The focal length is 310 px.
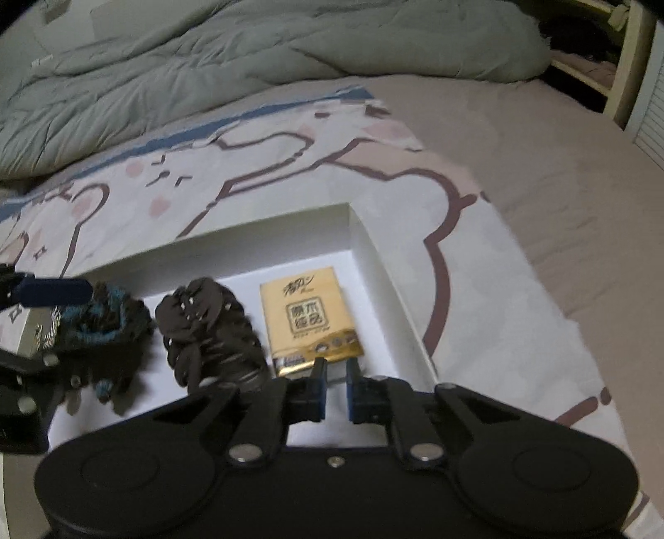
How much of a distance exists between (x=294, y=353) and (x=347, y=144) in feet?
0.904

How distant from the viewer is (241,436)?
61 millimetres

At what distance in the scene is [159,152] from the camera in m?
0.386

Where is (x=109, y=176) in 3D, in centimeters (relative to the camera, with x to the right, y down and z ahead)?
(-35.8, -17.4, 36.0)

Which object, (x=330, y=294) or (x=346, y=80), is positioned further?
(x=346, y=80)

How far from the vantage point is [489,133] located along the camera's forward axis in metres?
0.414

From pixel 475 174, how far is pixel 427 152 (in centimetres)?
7.1

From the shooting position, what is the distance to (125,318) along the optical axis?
178mm

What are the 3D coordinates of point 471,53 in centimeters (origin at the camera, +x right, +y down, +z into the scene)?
(33.1, -59.0, 55.5)

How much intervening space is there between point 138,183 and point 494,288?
1.457 ft

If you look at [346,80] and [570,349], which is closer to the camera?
[570,349]

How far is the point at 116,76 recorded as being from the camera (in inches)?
18.96

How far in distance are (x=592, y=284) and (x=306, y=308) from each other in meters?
0.292

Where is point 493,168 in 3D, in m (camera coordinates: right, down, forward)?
(0.205, -0.161, 0.354)

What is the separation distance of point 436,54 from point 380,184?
549mm

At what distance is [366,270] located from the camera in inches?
8.82

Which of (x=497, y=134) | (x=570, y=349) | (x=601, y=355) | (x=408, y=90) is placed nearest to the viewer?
(x=570, y=349)

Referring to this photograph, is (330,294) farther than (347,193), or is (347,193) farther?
(347,193)

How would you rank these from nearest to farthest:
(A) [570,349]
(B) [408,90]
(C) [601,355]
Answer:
(A) [570,349] → (C) [601,355] → (B) [408,90]

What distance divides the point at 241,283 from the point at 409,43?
0.682 meters

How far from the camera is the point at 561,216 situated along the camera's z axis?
11.92 inches

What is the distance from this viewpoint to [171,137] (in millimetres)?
430

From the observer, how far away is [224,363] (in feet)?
0.569
